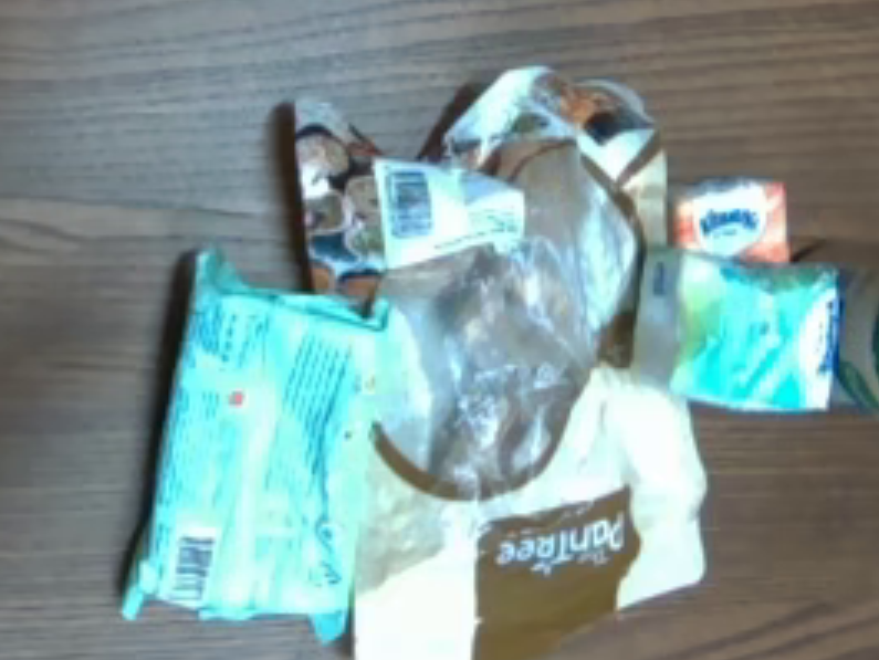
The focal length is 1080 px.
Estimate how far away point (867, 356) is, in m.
0.387
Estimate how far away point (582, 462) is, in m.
0.391
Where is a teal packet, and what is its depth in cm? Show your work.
Location: (263, 465)
Edges: (233, 620), (303, 295)
Apparent size = sqrt((303 - 233)^2 + (620 - 295)^2) = 332 px
Actual size ≈ 11.4 cm
Depth = focal length * actual size / apparent size = 1080 * 11.4 / 332 = 37.1 cm
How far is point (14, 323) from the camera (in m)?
0.364
